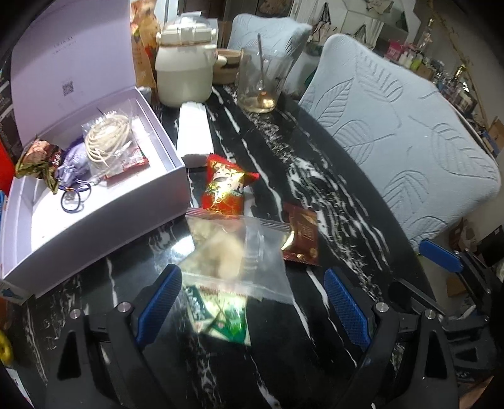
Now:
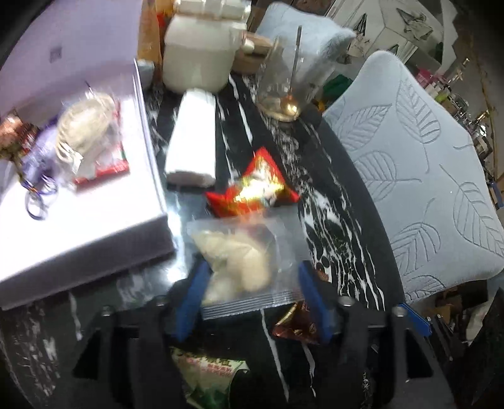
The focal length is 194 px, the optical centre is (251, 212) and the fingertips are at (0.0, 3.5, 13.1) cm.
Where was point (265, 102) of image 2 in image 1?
[245, 101]
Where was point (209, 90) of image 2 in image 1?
[198, 101]
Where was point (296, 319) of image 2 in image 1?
[296, 244]
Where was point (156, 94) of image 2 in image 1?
[157, 112]
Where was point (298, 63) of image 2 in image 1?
[264, 64]
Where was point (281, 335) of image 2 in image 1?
[287, 259]
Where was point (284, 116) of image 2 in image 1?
[263, 109]
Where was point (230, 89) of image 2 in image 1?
[215, 98]
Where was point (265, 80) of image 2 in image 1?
[241, 85]
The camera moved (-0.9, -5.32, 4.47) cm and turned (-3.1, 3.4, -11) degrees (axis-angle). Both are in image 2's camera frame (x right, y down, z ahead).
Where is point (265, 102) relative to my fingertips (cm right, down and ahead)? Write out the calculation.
Same point in image 1: (245, 101)
Lens distortion: too large to triangulate
Depth by eye ≈ 23.7 cm
Right of the camera ≈ 2.0 cm
Down from the camera ≈ -15.4 cm
From the fingertips = (right, down, depth) - fingertips = (2.0, -15.4, 23.7) - (0.0, 3.5, 13.1) = (2.0, -18.9, 10.6) cm
Between the fingers? no
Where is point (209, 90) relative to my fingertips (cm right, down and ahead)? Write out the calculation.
Same point in image 1: (198, 101)
Lens distortion: too large to triangulate
Depth by eye ≈ 21.5 cm
Right of the camera ≈ -5.6 cm
Down from the camera ≈ -16.2 cm
From the fingertips = (right, down, depth) - fingertips = (-5.6, -16.2, 21.5) - (0.0, 3.5, 13.1) = (-5.6, -19.7, 8.4) cm
Between the fingers? no
